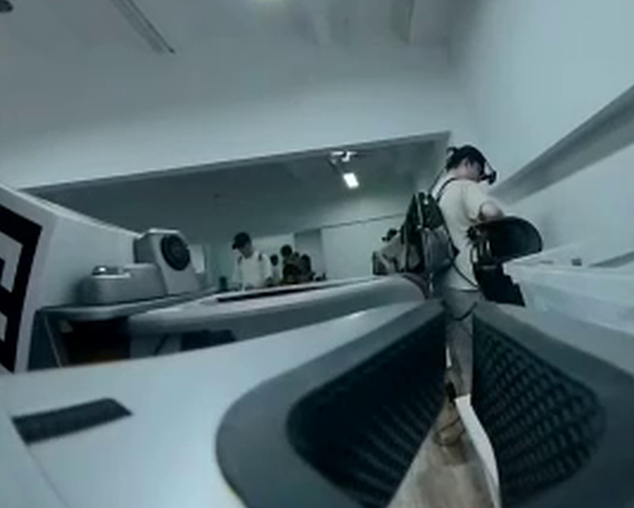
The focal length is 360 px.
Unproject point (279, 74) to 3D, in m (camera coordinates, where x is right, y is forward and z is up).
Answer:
(-0.445, 3.238, 1.637)

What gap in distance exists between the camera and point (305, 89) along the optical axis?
320.3cm

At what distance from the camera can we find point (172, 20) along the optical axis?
116.83 inches

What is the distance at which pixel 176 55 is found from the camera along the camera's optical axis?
3.407 m

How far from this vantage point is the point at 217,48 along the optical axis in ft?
10.919

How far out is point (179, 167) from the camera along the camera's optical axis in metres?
3.456

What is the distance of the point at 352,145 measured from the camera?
3.172 m

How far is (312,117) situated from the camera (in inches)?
126.14

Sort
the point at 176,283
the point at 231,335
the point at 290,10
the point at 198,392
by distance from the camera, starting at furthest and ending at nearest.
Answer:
the point at 290,10 > the point at 176,283 > the point at 231,335 > the point at 198,392

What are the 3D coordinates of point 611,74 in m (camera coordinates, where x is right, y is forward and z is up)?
(1.051, 0.886, 0.608)

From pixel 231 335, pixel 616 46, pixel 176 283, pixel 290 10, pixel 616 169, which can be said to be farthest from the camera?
pixel 290 10

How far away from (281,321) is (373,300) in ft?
0.106

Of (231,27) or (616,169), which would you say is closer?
(616,169)

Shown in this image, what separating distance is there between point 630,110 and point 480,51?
58.79 inches

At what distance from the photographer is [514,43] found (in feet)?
5.240

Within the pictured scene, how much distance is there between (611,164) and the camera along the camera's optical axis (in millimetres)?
1224

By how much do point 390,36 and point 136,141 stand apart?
2709 mm

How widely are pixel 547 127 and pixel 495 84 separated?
752 millimetres

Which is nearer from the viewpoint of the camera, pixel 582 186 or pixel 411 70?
pixel 582 186

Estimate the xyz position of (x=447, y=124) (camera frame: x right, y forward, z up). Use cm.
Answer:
(114.9, 298.1, 115.3)

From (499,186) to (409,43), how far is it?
67.76 inches

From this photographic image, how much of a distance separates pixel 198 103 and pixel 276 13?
1140 millimetres

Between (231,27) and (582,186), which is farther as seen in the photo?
(231,27)
